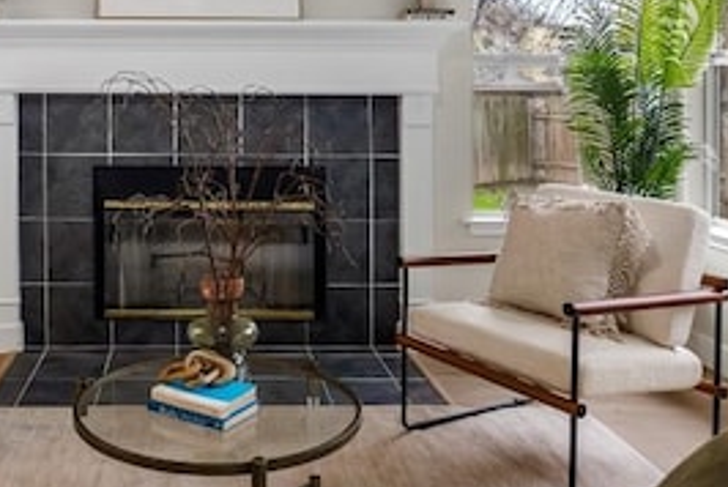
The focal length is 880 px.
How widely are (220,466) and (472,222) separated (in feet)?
8.57

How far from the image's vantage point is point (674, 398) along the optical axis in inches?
160

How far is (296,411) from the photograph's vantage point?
248 centimetres

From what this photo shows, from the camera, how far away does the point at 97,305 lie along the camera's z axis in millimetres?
4101

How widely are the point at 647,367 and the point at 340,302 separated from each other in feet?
5.38

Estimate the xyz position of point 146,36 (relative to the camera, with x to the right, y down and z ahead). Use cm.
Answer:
(-98, -94, 386)

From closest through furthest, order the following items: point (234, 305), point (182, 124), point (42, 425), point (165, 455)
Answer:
1. point (165, 455)
2. point (234, 305)
3. point (42, 425)
4. point (182, 124)

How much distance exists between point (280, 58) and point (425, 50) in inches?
26.9

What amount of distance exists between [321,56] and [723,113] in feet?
5.92

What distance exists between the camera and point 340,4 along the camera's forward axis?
4.19 metres

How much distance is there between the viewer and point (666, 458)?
3439 mm

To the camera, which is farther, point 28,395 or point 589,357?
point 28,395

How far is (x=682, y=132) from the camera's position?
4343 mm

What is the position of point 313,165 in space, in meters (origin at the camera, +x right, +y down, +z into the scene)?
(-0.24, -0.37, 4.20)

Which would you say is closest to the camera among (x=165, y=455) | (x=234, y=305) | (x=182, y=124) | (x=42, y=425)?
(x=165, y=455)

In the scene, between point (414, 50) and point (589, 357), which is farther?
point (414, 50)

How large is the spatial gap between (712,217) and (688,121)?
0.44 meters

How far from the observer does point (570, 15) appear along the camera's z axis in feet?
14.9

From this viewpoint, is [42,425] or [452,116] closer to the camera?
[42,425]

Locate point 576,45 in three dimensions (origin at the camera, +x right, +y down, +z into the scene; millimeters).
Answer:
(965, -944, 4352)

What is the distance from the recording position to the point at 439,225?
4478 mm

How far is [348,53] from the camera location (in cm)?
410

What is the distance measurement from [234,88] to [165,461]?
2257 mm
